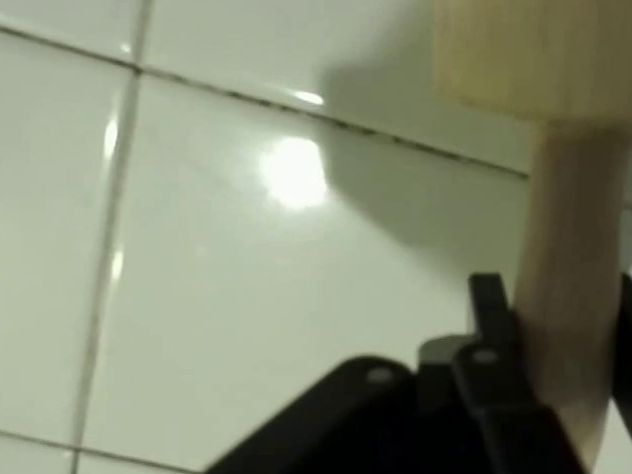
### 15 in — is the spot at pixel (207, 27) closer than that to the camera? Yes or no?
Yes

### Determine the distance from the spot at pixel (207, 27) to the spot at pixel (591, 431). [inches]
4.8 in

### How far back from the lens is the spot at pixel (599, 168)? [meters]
0.128 m

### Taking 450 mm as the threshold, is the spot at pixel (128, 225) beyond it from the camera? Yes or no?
No

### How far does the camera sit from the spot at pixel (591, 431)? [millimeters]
143 mm

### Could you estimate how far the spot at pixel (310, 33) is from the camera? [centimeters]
16.9 cm

